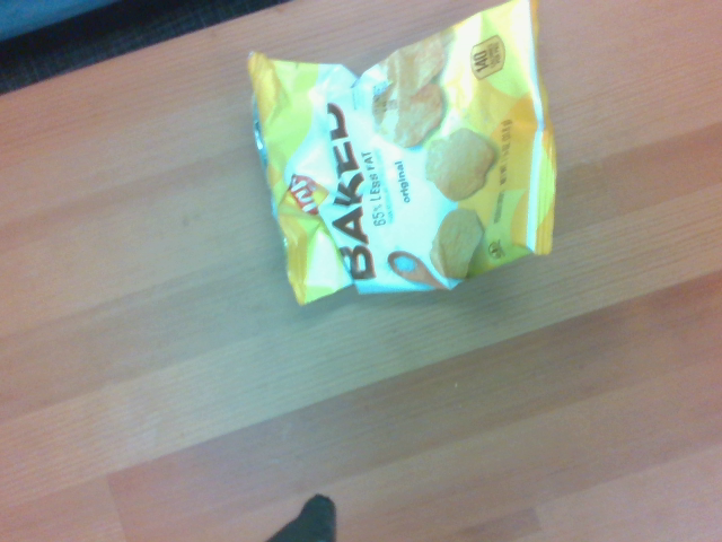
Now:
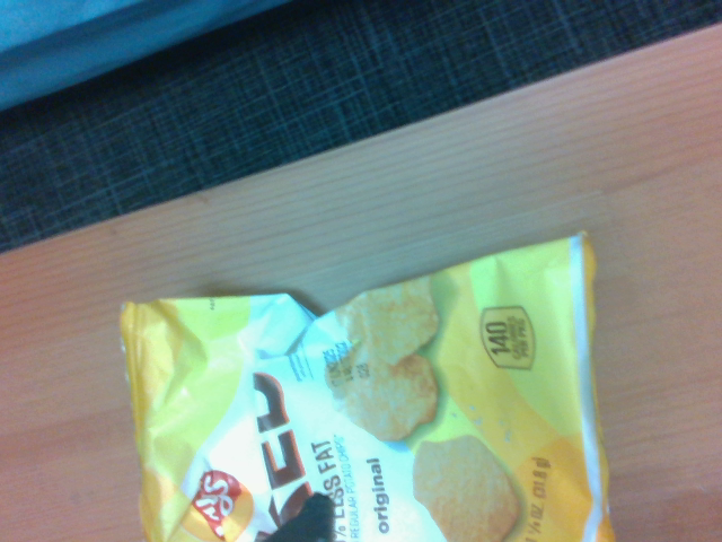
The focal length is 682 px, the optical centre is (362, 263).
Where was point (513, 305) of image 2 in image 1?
[491, 36]
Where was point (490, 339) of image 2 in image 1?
[475, 64]
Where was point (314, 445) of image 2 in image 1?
[362, 154]
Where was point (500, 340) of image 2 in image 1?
[482, 62]
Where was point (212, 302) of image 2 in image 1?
[297, 64]
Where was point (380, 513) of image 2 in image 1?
[404, 192]
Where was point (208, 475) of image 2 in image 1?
[295, 177]
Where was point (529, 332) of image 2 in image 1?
[501, 47]
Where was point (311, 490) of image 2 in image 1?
[364, 177]
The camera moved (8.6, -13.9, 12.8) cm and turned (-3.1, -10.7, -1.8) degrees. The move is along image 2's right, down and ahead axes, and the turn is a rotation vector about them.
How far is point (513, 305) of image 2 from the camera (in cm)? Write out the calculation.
Same point in image 1: (491, 36)
Lens distortion: small
Without the rotation = (491, 36) rotated by (3.1, 10.7, 1.8) degrees = (642, -14)
Parallax in y = -14 − 305 = -319 px
Pixels from centre = -14 − 263 = -277 px
Depth = (focal length × move down − pixels from centre × move ahead) ÷ parallax = (682 × (-13.9) − (-277) × 12.8) ÷ (-319) = (-9479.8 − (-3545.6)) ÷ (-319) = -5934.2 ÷ (-319) = 18.6 cm
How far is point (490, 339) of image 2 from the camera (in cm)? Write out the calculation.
Same point in image 1: (475, 64)
Lens distortion: small
Without the rotation = (475, 64) rotated by (3.1, 10.7, 1.8) degrees = (622, 18)
Parallax in y = 18 − 339 = -321 px
Pixels from centre = 18 − 263 = -245 px
Depth = (focal length × move down − pixels from centre × move ahead) ÷ parallax = (682 × (-13.9) − (-245) × 12.8) ÷ (-321) = (-9479.8 − (-3136)) ÷ (-321) = -6343.8 ÷ (-321) = 19.8 cm
